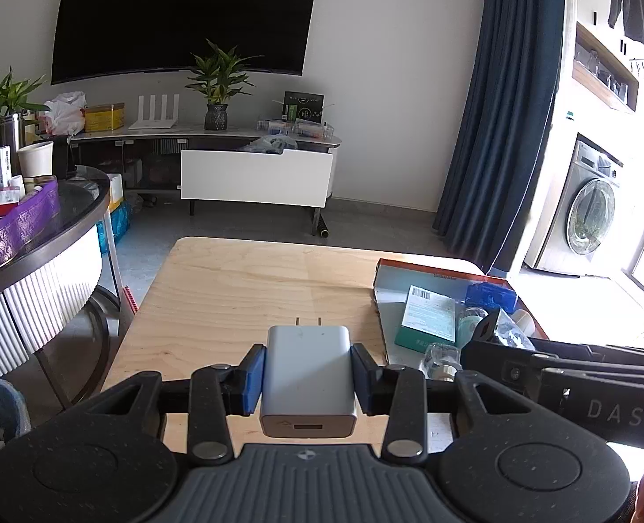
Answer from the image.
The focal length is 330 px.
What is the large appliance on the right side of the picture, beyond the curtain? A washing machine
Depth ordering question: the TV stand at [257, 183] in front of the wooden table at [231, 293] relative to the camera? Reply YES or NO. NO
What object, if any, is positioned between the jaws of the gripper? A white plug-in charger
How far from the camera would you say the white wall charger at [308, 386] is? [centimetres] 11.9 centimeters
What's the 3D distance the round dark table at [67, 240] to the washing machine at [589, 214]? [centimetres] 223.2 centimeters
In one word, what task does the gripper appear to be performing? Grasping
